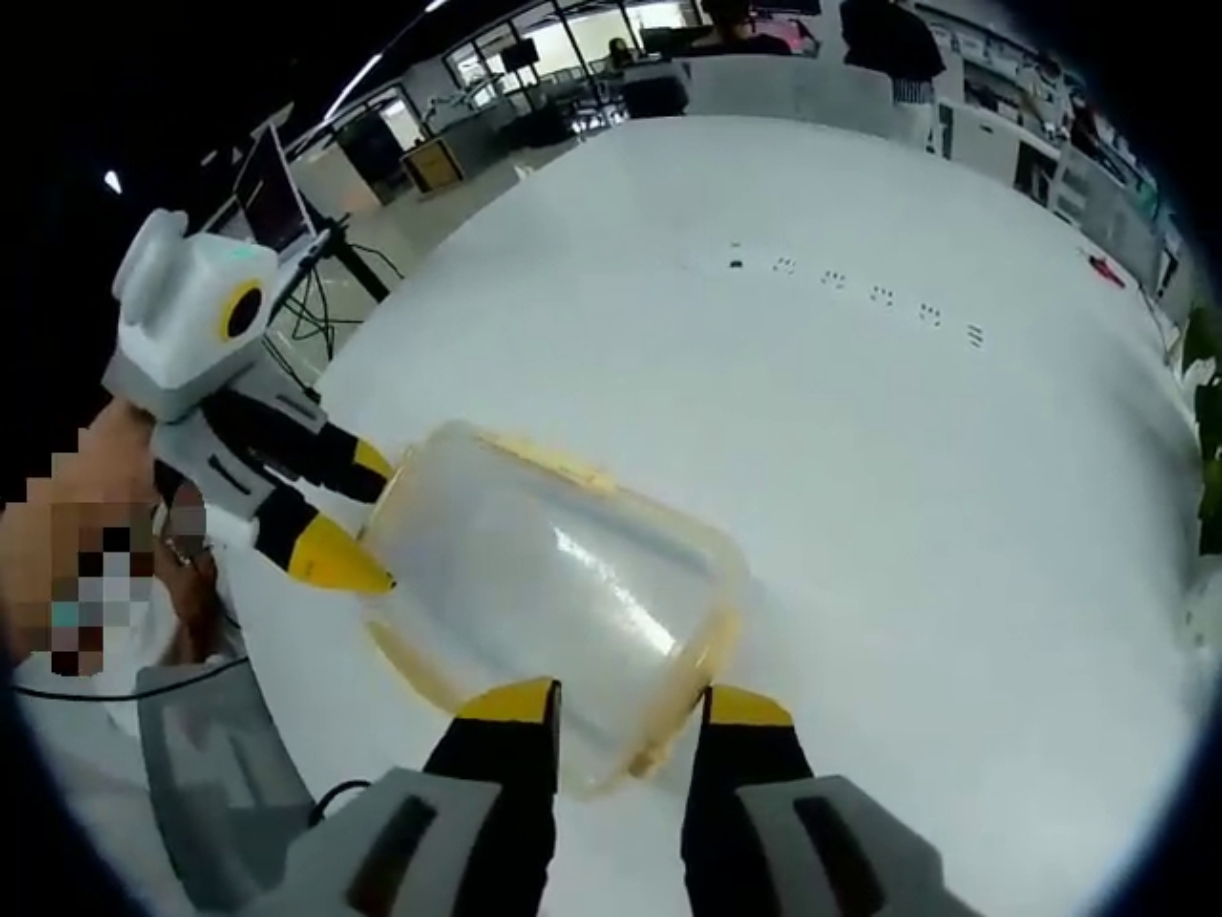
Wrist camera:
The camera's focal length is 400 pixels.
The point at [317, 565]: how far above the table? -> 114 millimeters
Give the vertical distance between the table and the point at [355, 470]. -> 85 millimeters
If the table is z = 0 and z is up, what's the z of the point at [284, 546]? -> 128 millimeters
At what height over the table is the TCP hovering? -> 65 millimeters
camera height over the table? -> 202 millimeters
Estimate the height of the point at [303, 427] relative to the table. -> 122 millimeters
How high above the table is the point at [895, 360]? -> 0 millimeters
